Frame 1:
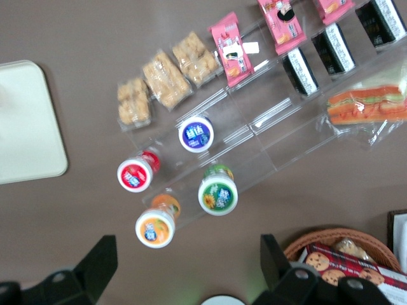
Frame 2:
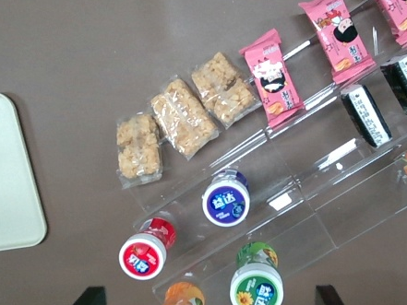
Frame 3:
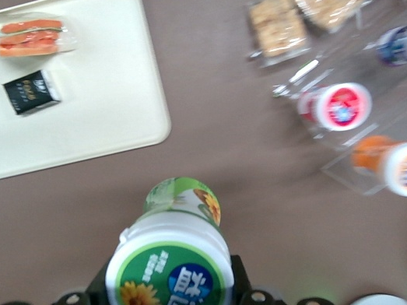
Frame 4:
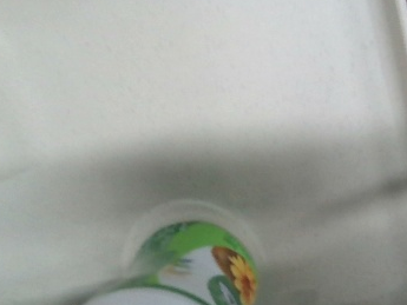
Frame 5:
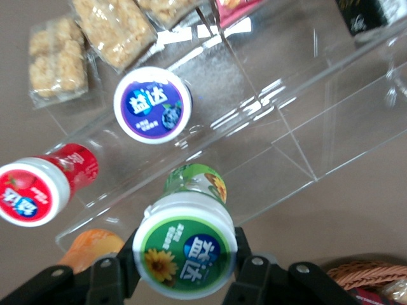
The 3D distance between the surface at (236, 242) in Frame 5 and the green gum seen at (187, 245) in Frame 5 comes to 2.5 centimetres.
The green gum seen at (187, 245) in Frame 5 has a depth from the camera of 12.1 centimetres.
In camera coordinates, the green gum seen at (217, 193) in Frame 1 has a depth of 33.9 centimetres.
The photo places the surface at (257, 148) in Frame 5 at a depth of 20.8 centimetres.
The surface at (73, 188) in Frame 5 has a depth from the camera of 21.8 centimetres.
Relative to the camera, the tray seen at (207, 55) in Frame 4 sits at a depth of 17.2 centimetres.
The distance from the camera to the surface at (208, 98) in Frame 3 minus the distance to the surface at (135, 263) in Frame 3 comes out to 39.8 centimetres.
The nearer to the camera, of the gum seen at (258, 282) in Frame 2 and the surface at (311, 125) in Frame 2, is the gum seen at (258, 282) in Frame 2.
